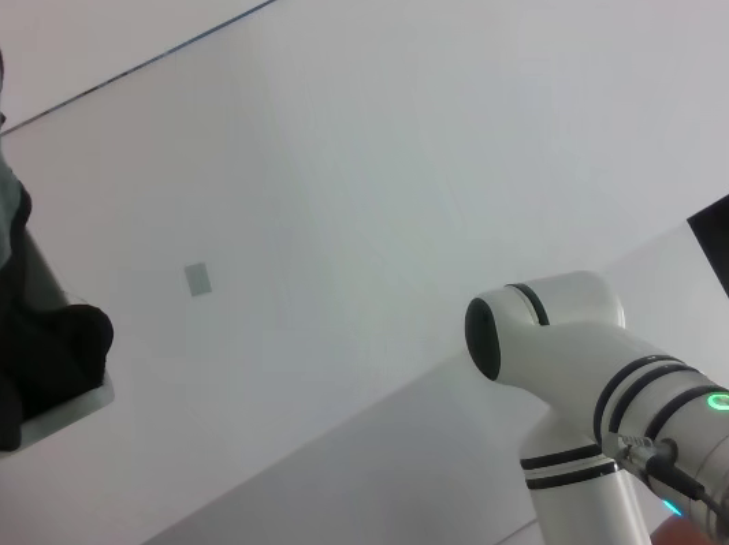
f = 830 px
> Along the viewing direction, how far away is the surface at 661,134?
~86.1 centimetres
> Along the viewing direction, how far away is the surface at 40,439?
~34.6 centimetres
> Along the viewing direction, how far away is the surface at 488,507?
~116.2 centimetres
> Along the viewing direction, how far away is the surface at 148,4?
~71.0 centimetres
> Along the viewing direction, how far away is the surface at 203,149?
~74.6 centimetres
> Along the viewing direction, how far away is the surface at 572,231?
~84.6 centimetres
